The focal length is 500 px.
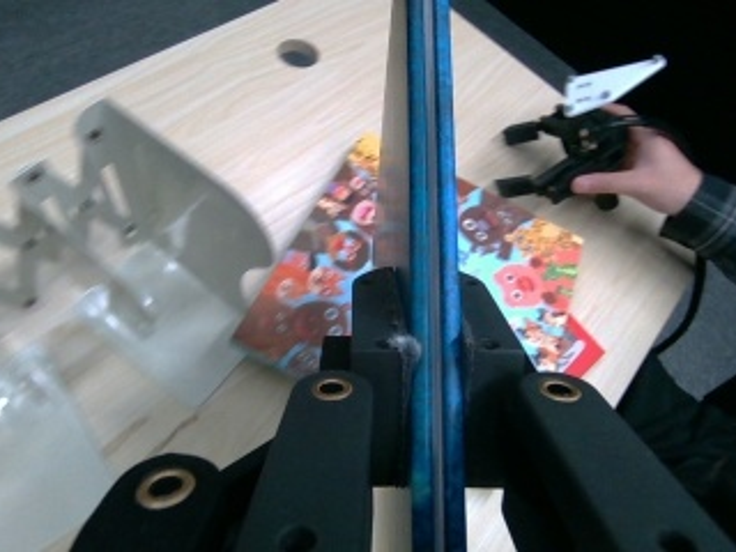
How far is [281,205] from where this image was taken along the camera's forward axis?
494mm

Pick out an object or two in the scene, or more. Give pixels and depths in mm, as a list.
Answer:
- book (424, 173): 88 mm
- white folding rack (113, 231): 397 mm

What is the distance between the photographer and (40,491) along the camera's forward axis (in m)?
0.343

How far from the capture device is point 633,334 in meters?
0.513

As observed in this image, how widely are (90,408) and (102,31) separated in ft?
4.716

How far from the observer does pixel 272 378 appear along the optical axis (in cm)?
41.3

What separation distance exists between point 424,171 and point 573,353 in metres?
0.443

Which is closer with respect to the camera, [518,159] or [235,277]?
[235,277]

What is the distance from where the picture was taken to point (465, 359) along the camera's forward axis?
0.254ft

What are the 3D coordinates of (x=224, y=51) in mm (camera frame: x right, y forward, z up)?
(-165, 573, 258)

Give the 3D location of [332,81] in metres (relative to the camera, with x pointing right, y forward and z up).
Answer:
(-0.042, 0.587, 0.229)

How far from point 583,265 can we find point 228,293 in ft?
1.220

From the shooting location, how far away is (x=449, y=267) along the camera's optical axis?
0.083 m

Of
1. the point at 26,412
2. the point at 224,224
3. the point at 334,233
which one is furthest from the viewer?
the point at 334,233

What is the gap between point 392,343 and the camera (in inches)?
3.16

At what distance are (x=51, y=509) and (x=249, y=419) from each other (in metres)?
0.142

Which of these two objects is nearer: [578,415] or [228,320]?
[578,415]

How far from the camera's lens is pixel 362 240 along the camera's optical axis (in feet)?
1.497
